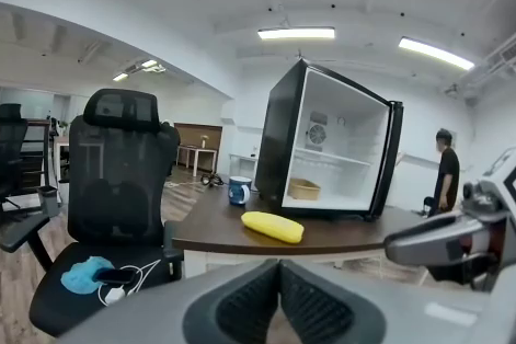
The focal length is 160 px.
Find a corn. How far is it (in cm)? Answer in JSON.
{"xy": [272, 225], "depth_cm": 38.5}
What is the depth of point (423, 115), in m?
2.66
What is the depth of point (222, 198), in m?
0.60
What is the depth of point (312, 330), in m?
0.07
